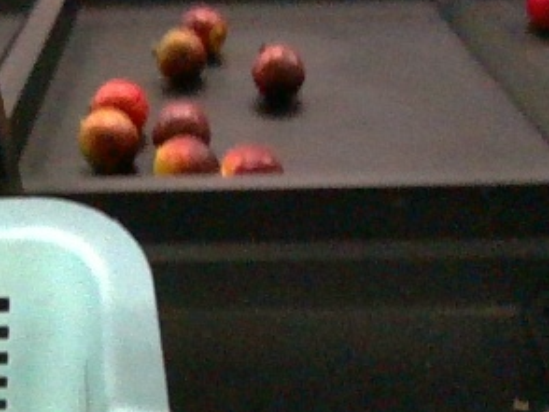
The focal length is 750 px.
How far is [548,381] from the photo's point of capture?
0.694 metres

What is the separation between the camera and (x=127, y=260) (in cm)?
21.6

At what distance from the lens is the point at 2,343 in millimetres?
238

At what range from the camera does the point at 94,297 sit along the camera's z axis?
0.209 meters

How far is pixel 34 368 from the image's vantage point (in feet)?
0.795
